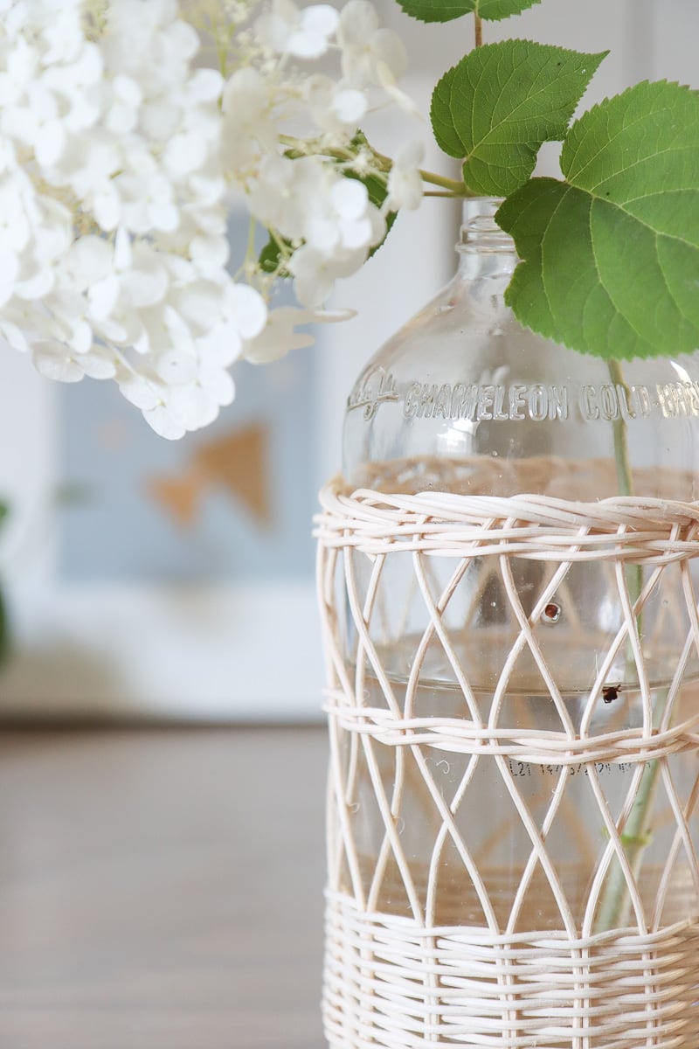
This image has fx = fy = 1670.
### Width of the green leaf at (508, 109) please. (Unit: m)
0.039

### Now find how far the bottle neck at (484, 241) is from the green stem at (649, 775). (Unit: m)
0.150

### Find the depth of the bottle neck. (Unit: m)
0.458

